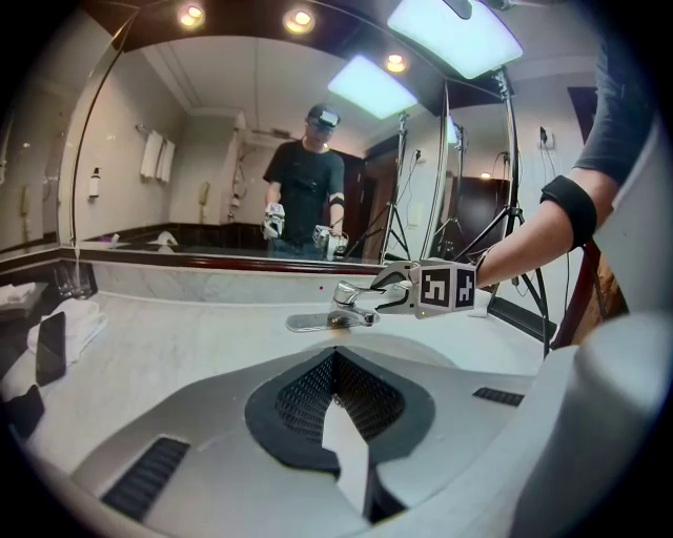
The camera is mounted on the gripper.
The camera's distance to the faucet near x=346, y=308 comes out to 0.355 metres.
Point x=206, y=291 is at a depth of 0.346 metres.
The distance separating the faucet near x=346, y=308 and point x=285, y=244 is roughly 0.794 metres.
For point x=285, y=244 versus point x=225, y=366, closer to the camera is point x=225, y=366.
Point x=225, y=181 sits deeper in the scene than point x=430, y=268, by 1.118 metres.
